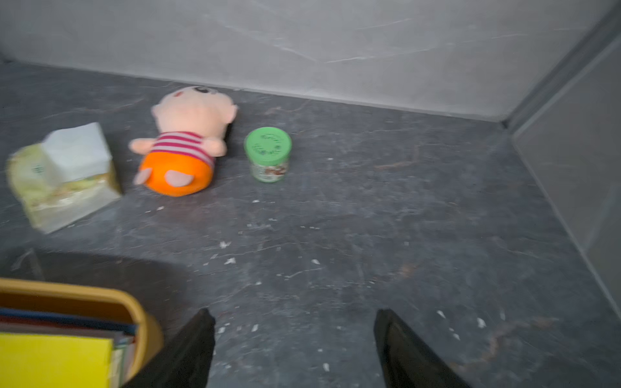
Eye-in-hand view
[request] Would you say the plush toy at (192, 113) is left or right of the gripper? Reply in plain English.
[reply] From what I can see, left.
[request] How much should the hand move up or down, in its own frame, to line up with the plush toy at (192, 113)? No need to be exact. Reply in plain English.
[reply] It's 46 mm up.
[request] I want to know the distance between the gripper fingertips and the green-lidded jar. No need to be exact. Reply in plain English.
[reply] 271 mm away.
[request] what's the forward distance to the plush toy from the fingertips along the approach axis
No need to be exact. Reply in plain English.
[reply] Looks like 256 mm.
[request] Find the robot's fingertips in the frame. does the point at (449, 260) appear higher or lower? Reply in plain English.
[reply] The point at (449, 260) is higher in the frame.
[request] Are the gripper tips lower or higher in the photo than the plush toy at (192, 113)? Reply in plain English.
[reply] In the photo, the gripper tips appear lower than the plush toy at (192, 113).
